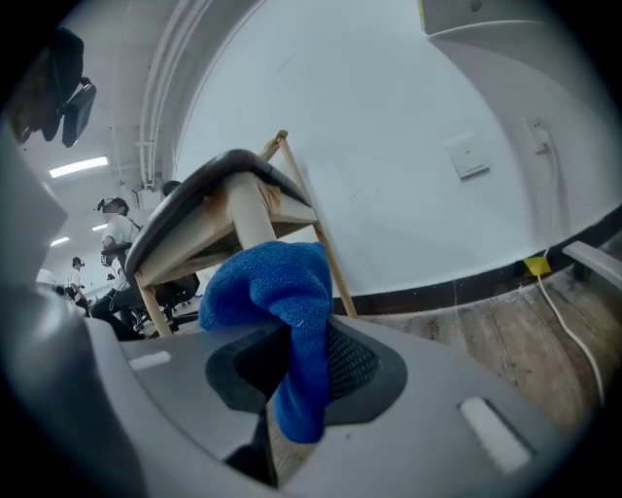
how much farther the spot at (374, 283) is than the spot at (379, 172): 0.080 m
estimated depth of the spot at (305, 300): 0.087 m
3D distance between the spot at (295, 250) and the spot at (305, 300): 0.033 m
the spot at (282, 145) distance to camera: 0.405 m
